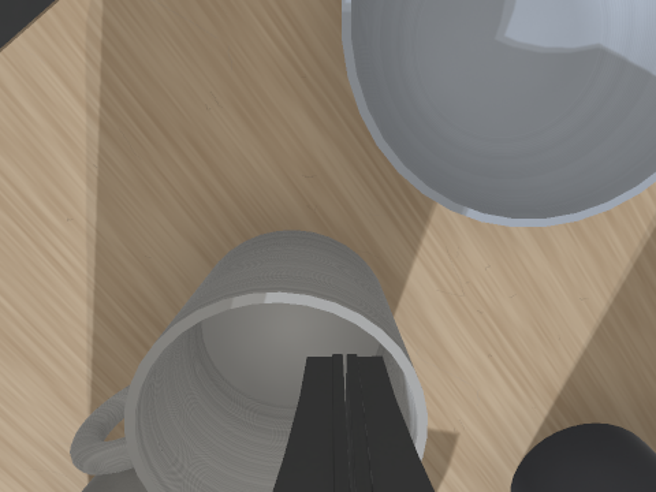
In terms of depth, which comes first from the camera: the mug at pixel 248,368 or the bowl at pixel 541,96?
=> the bowl
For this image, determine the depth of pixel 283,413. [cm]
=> about 19.9 centimetres
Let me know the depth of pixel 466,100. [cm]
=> about 17.2 centimetres
